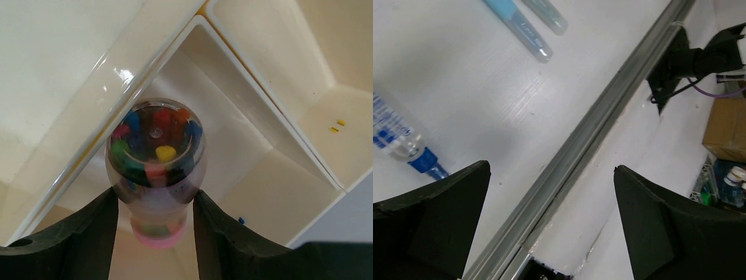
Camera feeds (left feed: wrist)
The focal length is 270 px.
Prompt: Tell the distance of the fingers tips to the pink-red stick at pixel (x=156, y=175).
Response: Something like 39mm.

